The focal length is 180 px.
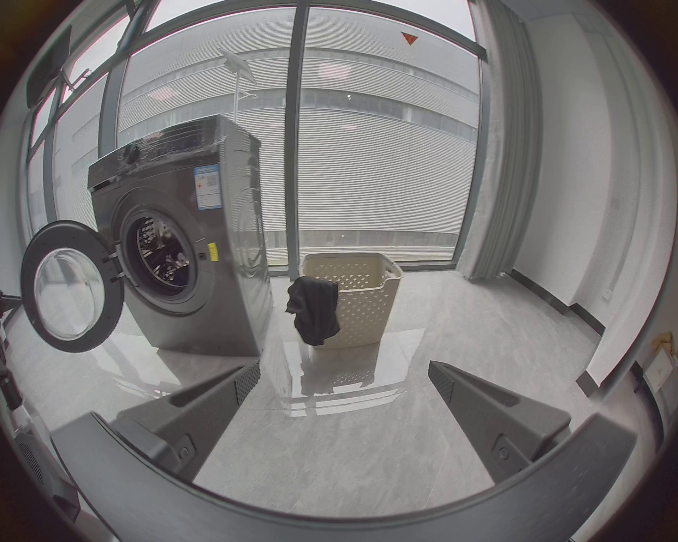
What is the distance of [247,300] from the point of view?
1.892 ft

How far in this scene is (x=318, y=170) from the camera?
1.089 m

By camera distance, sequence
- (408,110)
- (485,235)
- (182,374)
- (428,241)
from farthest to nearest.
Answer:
(428,241), (485,235), (408,110), (182,374)

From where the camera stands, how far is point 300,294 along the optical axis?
0.576 meters

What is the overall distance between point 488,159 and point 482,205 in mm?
362

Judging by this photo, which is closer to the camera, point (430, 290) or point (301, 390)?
point (301, 390)

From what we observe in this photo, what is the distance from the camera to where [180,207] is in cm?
38.2

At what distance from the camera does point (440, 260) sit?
1606mm

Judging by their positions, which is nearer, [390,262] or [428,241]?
[390,262]

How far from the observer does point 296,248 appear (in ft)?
3.833

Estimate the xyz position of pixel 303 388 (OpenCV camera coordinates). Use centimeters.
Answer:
(-12.8, 43.7, 59.7)

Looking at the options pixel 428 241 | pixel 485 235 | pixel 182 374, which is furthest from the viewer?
pixel 428 241

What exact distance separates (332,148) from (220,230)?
0.940 metres

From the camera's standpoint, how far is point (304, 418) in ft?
1.629

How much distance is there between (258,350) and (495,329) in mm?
1293

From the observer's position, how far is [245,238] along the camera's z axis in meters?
0.566

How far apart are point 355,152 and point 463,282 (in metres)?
1.326

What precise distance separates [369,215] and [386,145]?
20.00 inches

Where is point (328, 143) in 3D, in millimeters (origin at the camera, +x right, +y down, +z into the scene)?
(-62, -798, 1016)

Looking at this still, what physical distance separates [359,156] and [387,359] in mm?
1189

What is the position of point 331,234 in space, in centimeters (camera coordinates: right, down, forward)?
(-5.0, -25.4, 131.8)

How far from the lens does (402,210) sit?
132.6 cm
